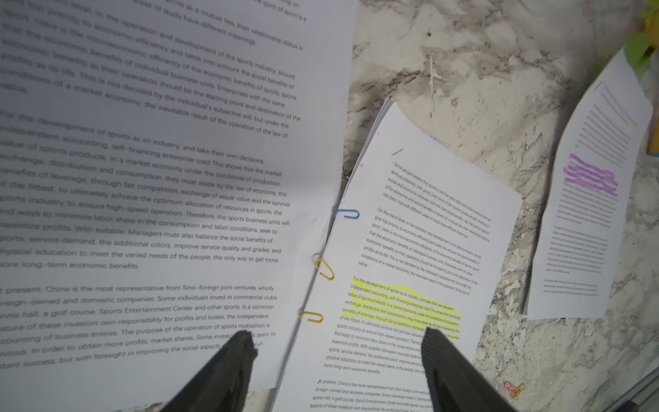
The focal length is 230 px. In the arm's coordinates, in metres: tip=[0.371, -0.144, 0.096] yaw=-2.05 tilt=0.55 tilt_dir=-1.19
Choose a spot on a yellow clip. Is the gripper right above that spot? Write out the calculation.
Yellow clip: pixel (325, 268)
Going straight down, the gripper lands at: (291, 275)
Offset right in the picture ≈ 0.027 m
Offset up in the picture ≈ 0.002 m
Picture right, in the arm's axes = (cos(yaw), sin(yaw)) = (cos(-2.05), sin(-2.05)) = (-0.461, -0.887)
Picture up, in the arm's axes = (-sin(yaw), cos(yaw)) = (0.887, -0.461)
Move = offset right × picture right + offset up × picture up = 0.027 × (-0.461, -0.887) + 0.002 × (0.887, -0.461) = (-0.011, -0.025) m
Goal = tip + move = (0.371, -0.144) + (-0.011, -0.025) = (0.360, -0.169) m
Distance to move = √((-0.011)² + (-0.025)²) = 0.027 m
Lined up (within 0.02 m)? 0.027 ≥ 0.02, so no
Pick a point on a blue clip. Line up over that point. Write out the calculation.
Blue clip: pixel (347, 213)
Going straight down, the gripper lands at: (291, 275)
Offset right in the picture ≈ 0.046 m
Offset up in the picture ≈ 0.042 m
Picture right, in the arm's axes = (cos(yaw), sin(yaw)) = (cos(-2.05), sin(-2.05)) = (-0.461, -0.887)
Picture up, in the arm's axes = (-sin(yaw), cos(yaw)) = (0.887, -0.461)
Move = offset right × picture right + offset up × picture up = 0.046 × (-0.461, -0.887) + 0.042 × (0.887, -0.461) = (0.016, -0.060) m
Goal = tip + move = (0.371, -0.144) + (0.016, -0.060) = (0.387, -0.204) m
Distance to move = √(0.016² + (-0.060)²) = 0.062 m
Lined up before moving (within 0.02 m)? 0.062 ≥ 0.02, so no
